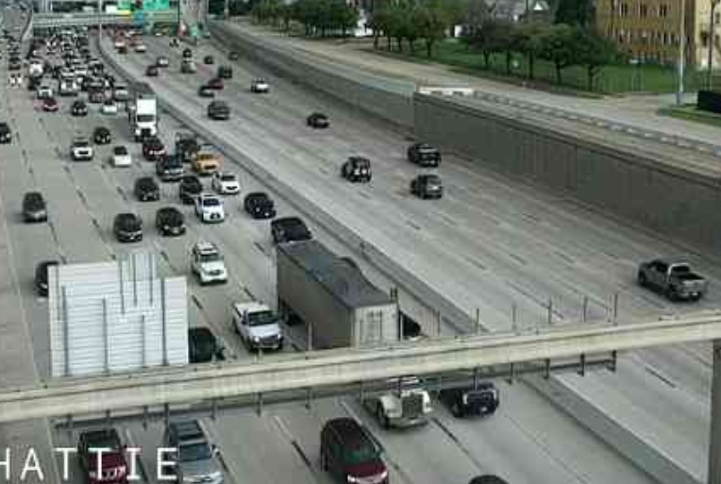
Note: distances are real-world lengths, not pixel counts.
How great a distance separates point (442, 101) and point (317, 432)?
4281 centimetres

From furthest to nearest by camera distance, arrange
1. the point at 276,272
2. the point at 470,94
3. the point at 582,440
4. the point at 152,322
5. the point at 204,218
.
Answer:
the point at 470,94 > the point at 204,218 > the point at 276,272 > the point at 582,440 > the point at 152,322

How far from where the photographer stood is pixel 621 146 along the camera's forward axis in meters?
49.0

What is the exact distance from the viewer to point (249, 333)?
30634 millimetres

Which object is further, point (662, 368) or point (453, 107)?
point (453, 107)

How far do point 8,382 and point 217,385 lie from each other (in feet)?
34.7

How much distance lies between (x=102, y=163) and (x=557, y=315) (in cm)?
3219

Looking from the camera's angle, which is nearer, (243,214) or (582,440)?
(582,440)

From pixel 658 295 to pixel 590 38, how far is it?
147ft

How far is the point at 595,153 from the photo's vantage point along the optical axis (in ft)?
163

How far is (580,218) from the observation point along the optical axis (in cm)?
4800

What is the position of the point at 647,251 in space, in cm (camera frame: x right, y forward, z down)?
(925, 4237, 30)

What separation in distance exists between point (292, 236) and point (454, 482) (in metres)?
19.4

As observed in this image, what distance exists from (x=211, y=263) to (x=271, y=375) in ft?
59.9

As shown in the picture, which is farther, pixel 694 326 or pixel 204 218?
pixel 204 218

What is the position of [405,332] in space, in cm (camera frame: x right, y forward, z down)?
(100, 2928, 202)

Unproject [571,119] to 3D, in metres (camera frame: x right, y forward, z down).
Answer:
(9.41, 58.43, -5.48)

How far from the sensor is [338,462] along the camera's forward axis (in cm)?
2269

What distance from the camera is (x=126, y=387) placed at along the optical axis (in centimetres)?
1874

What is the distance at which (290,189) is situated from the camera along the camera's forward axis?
173ft

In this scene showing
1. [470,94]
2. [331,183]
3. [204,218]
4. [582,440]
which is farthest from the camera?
[470,94]

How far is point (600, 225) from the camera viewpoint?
46.6 metres

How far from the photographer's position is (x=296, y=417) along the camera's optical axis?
86.7 feet
